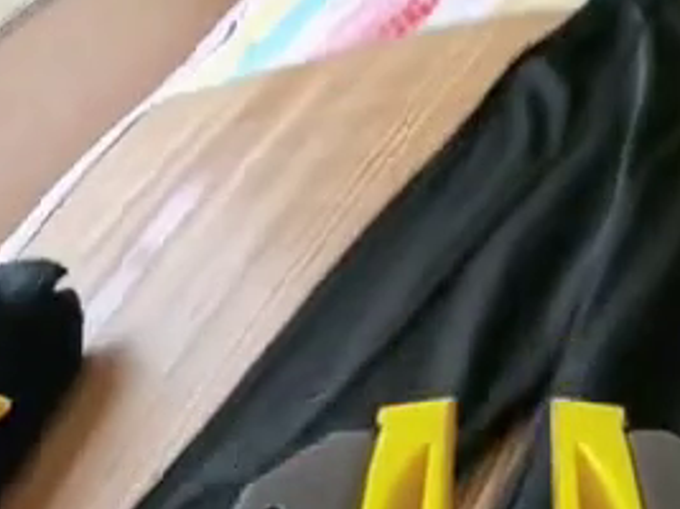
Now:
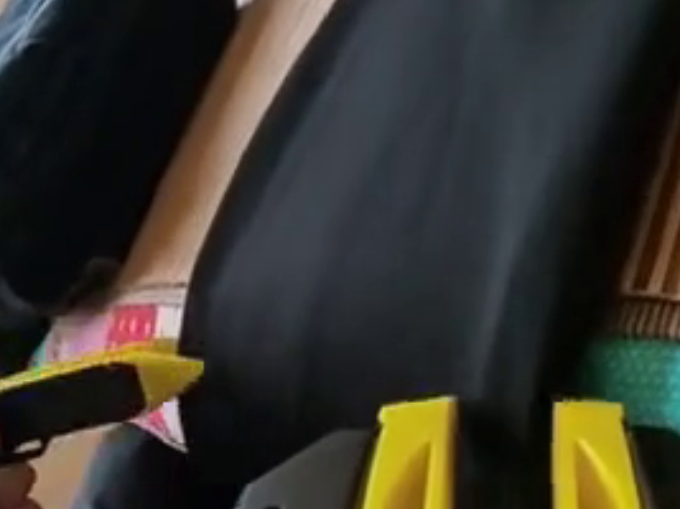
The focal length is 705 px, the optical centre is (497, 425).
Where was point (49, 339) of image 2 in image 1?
out of view
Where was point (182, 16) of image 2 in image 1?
[33, 377]
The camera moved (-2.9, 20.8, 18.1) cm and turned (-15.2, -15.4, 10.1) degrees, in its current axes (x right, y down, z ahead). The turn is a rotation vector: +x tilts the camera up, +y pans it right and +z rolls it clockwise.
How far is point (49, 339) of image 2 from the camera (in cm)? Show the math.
Match in image 1: out of view, so can't triangulate
Depth by eye ≈ 69.0 cm
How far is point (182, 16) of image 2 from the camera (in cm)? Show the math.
Match in image 1: (33, 377)
Lens distortion: too large to triangulate
Depth by eye ≈ 54.4 cm
